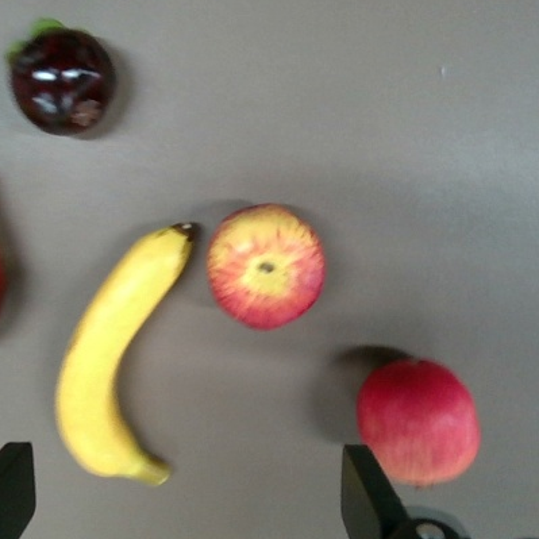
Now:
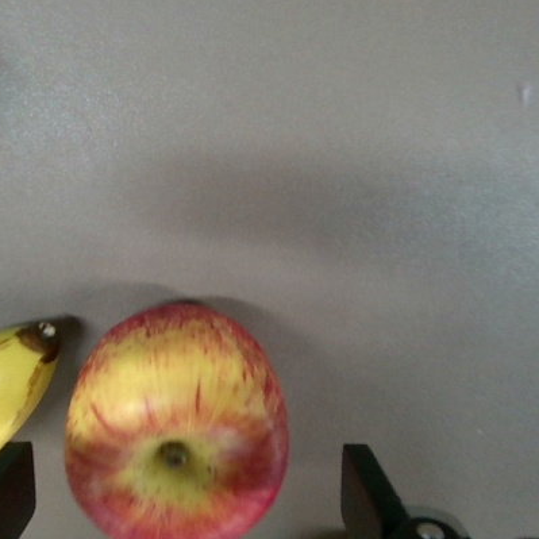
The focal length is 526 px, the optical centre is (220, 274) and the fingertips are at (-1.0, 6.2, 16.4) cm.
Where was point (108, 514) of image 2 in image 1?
[236, 301]
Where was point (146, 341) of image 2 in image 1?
[248, 214]
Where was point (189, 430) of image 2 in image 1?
[275, 250]
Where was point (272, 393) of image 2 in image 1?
[314, 235]
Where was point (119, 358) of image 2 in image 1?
[236, 222]
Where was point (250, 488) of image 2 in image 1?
[306, 282]
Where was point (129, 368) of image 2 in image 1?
[242, 224]
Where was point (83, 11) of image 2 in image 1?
[192, 51]
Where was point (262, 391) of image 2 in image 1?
[309, 233]
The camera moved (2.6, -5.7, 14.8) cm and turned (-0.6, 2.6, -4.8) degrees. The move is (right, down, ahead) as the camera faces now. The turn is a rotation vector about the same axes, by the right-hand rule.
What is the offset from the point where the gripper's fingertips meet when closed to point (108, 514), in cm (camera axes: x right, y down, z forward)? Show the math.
Match in image 1: (236, 301)
Lens distortion: small
Corrected for the turn = (236, 301) rotated by (0.6, -2.6, 4.8) degrees = (210, 296)
Parallax in y = 296 - 514 = -218 px
Pixels from centre = 296 - 274 = 22 px
Depth = (focal length * move down - pixels from centre * move ahead) / parallax = (526 * (-5.7) - 22 * 14.8) / (-218) = (-2998.2 - 325.6) / (-218) = -3323.8 / (-218) = 15.2 cm
Right of the camera = (x - centre x) * depth / focal length = (108 - 220) * 15.2 / 526 = -3.2 cm
Down from the camera = (y - centre y) * depth / focal length = (514 - 274) * 15.2 / 526 = 6.9 cm
From the fingertips = (right, down, depth) - fingertips = (-3.2, 6.9, 15.2) - (-1.0, 6.2, 16.4) = (-2.2, 0.7, -1.2) cm
Between the fingers? maybe
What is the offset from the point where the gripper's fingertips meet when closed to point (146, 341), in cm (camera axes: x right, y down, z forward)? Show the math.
Match in image 1: (248, 214)
Lens distortion: small
Corrected for the turn = (248, 214) rotated by (0.6, -2.6, 4.8) degrees = (229, 210)
Parallax in y = 210 - 341 = -131 px
Pixels from centre = 210 - 274 = -64 px
Depth = (focal length * move down - pixels from centre * move ahead) / parallax = (526 * (-5.7) - (-64) * 14.8) / (-131) = (-2998.2 - (-947.2)) / (-131) = -2051 / (-131) = 15.7 cm
Right of the camera = (x - centre x) * depth / focal length = (146 - 220) * 15.7 / 526 = -2.2 cm
Down from the camera = (y - centre y) * depth / focal length = (341 - 274) * 15.7 / 526 = 2.0 cm
From the fingertips = (right, down, depth) - fingertips = (-2.2, 2.0, 15.7) - (-1.0, 6.2, 16.4) = (-1.2, -4.2, -0.7) cm
Between the fingers? no
